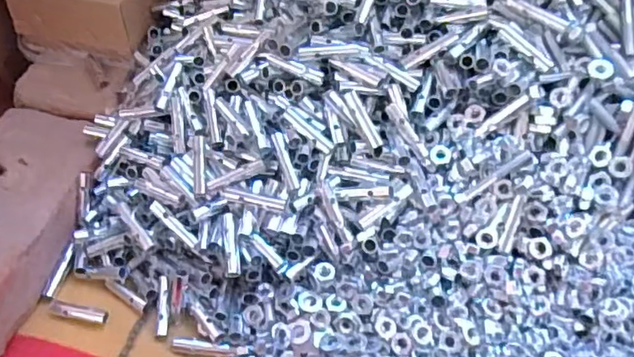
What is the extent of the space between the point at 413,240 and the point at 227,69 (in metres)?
0.183

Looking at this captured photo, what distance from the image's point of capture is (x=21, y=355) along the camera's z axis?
0.390 m

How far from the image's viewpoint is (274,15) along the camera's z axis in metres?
0.467

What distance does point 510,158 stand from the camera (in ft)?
1.339

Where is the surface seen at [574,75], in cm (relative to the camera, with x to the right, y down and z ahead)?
(16.6, -6.9, 40.5)

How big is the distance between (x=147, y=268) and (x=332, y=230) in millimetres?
144

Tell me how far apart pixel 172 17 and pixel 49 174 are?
17.8 centimetres

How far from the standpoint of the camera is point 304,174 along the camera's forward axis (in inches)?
16.64

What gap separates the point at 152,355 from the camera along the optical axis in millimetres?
398

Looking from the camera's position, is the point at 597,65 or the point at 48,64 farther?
the point at 48,64

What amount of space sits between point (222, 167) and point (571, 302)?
0.802ft

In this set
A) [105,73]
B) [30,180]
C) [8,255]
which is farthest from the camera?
[105,73]

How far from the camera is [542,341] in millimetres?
385

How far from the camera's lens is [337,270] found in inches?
15.98

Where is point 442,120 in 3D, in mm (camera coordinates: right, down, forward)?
(86, -42, 427)

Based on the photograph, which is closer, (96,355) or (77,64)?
(96,355)

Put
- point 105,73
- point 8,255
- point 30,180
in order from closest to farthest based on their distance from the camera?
1. point 8,255
2. point 30,180
3. point 105,73

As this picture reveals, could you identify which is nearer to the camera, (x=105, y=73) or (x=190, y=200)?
(x=190, y=200)

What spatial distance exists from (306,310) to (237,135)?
13.3 centimetres

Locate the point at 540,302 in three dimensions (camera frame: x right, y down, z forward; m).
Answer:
(0.137, 0.076, 0.391)

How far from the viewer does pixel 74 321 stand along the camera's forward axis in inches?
16.10

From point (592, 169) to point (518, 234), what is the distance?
61mm

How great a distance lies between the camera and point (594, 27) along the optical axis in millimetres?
426
